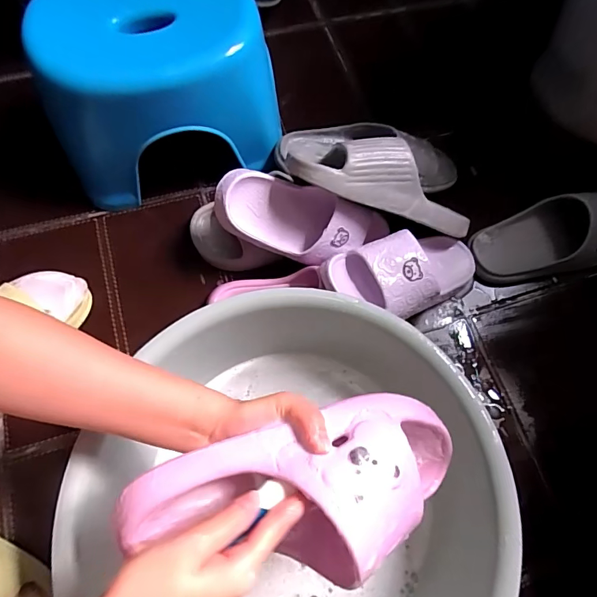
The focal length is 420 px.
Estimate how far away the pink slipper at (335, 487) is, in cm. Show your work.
Edge pixels: (125, 554), (452, 444)
True span parallel to the image plane ≈ 25.1 cm
Span in pixels = √((452 - 125)² + (554 - 444)²) = 345 px
Distance = focal length · true span / span in pixels = 420 · 25.1 / 345 = 30.6 cm
